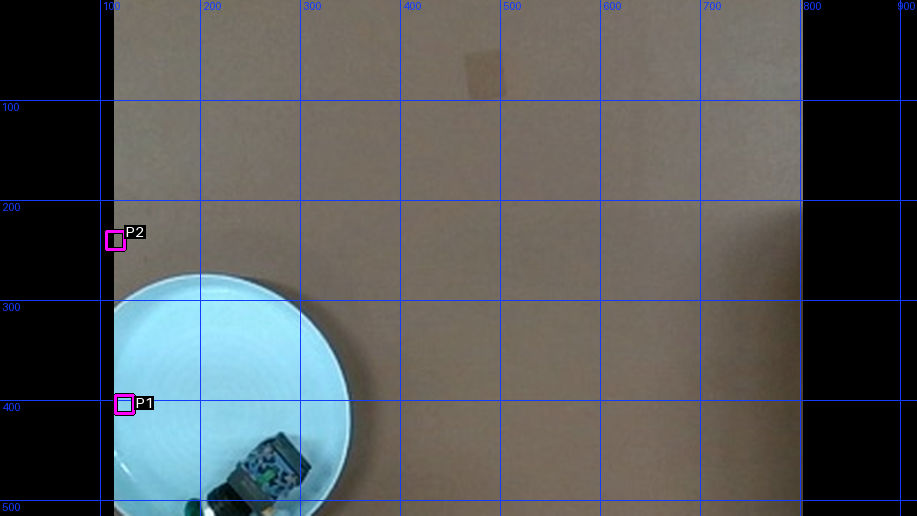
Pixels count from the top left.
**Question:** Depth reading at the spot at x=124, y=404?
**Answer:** About 582 mm.

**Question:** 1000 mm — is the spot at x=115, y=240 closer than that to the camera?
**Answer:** Yes.

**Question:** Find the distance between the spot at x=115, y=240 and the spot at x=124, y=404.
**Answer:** About 110 mm.

